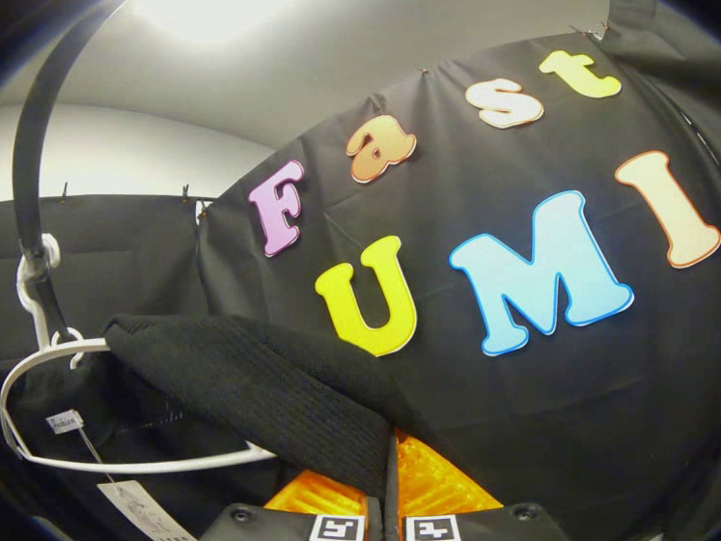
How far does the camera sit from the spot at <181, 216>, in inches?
47.4
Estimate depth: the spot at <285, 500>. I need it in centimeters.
6.9
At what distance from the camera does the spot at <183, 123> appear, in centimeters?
207.9
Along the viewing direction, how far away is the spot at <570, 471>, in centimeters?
40.0
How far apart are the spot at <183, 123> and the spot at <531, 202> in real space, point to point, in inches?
109.0
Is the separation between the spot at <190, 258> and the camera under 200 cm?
Yes
